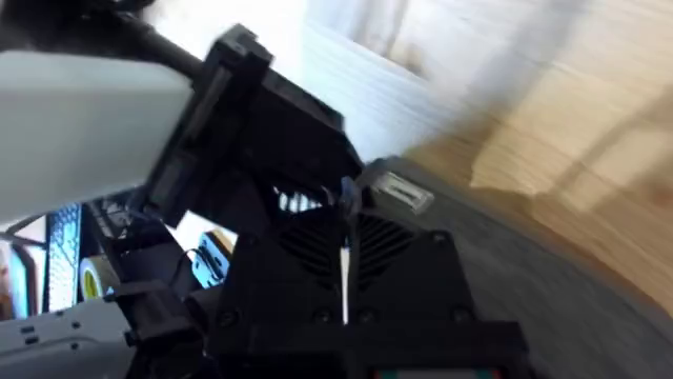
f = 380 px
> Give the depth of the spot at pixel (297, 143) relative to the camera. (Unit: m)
approximately 0.198 m
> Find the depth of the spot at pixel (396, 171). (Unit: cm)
approximately 28.5 cm
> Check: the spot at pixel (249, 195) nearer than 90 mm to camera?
no
